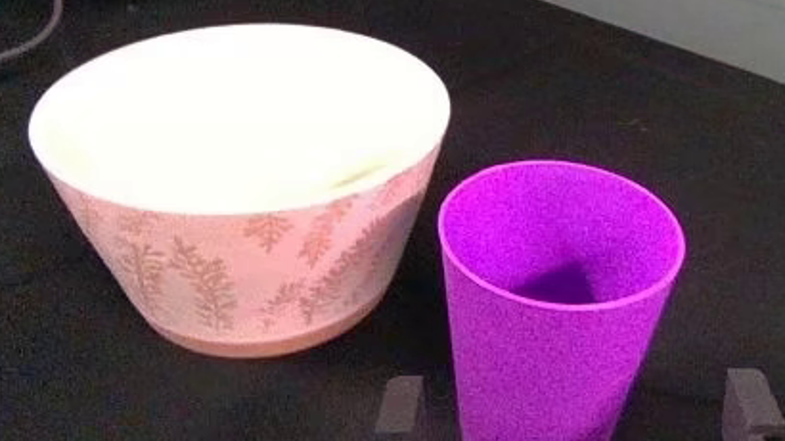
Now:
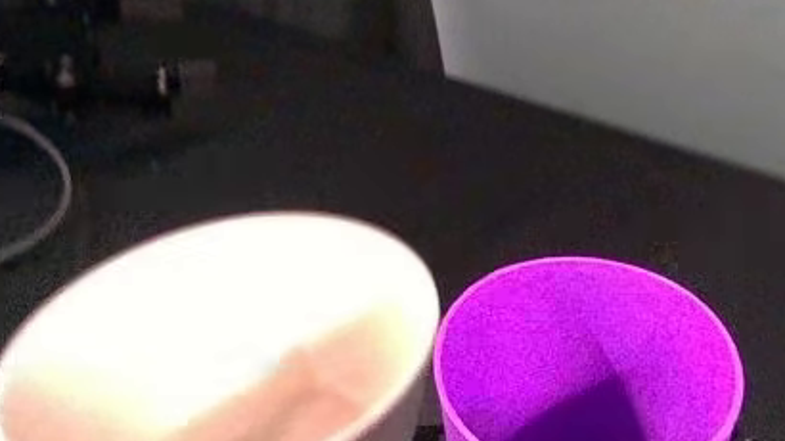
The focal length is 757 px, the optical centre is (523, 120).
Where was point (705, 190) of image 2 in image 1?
[671, 71]
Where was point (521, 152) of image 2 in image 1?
[498, 28]
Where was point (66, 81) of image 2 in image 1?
out of view
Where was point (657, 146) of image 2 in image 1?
[627, 33]
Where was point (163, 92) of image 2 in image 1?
out of view
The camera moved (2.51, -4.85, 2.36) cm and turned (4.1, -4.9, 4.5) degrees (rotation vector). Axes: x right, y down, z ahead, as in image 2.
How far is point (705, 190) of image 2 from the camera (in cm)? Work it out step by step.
In image 1: (671, 71)
Lens distortion: small
Corrected for the turn = (671, 71) rotated by (-4.1, 4.9, -4.5) degrees = (737, 111)
Disparity in y = 111 - 190 = -79 px
Pixels from centre = 111 - 120 = -9 px
Depth = (focal length * move down - pixels from centre * move ahead) / disparity = (757 * (-4.85) - (-9) * 2.36) / (-79) = (-3671.45 - (-21.24)) / (-79) = -3650.21 / (-79) = 46.2 cm
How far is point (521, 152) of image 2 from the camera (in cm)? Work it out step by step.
In image 1: (498, 28)
Lens distortion: small
Corrected for the turn = (498, 28) rotated by (-4.1, 4.9, -4.5) degrees = (558, 82)
Disparity in y = 82 - 152 = -70 px
Pixels from centre = 82 - 120 = -38 px
Depth = (focal length * move down - pixels from centre * move ahead) / disparity = (757 * (-4.85) - (-38) * 2.36) / (-70) = (-3671.45 - (-89.68)) / (-70) = -3581.77 / (-70) = 51.2 cm
